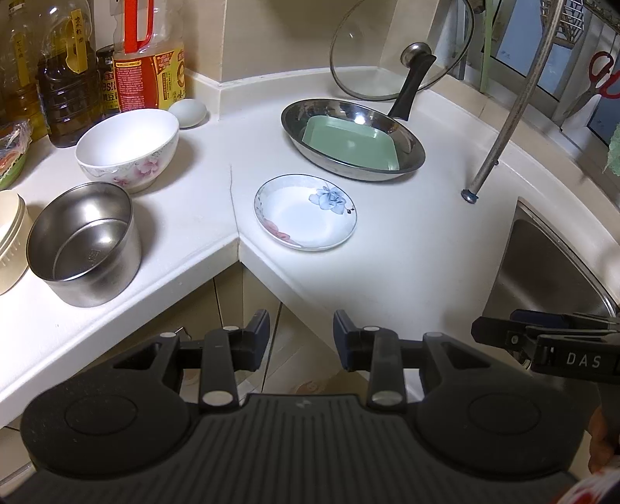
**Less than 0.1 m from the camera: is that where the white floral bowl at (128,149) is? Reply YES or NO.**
NO.

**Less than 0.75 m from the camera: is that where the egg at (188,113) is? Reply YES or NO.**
YES.

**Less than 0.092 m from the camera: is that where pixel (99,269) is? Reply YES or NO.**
NO.

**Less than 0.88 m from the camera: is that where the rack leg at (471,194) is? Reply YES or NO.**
YES.

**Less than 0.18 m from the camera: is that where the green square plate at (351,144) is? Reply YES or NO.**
NO.

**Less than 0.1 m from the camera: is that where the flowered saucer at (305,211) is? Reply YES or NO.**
NO.

